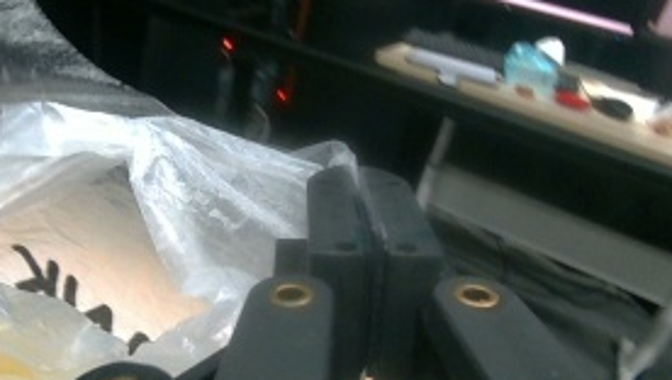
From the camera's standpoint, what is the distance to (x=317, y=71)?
1069 millimetres

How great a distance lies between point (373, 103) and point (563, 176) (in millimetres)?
634

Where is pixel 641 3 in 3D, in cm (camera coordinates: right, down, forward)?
(71.0, -43.4, 126.7)

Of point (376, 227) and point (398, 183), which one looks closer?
point (376, 227)

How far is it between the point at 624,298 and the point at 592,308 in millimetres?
166

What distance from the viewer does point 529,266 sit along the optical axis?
193.8 centimetres

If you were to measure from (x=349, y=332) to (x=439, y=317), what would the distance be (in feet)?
0.055

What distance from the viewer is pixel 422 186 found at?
5.363 ft

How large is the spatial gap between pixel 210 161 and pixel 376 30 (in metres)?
1.851

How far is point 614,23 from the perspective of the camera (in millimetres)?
1301

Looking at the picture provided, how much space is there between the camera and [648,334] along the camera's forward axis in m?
1.489

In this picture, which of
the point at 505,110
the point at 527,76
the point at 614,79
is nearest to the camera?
the point at 505,110

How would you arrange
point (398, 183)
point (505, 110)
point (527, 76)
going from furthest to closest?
point (527, 76), point (505, 110), point (398, 183)

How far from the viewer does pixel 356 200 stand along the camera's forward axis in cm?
10.0

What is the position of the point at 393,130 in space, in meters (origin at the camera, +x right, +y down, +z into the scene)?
(0.183, -0.193, 1.735)

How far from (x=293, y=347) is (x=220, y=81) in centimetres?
168.7

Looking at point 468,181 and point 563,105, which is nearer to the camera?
point 563,105

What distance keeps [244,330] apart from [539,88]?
119.7 centimetres

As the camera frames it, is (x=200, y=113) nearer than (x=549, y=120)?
No

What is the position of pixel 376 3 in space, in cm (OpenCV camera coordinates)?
(13.8, -65.6, 188.2)

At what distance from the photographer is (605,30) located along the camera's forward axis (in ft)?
4.319

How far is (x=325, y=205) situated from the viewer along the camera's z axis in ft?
0.315

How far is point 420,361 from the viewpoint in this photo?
0.080 meters
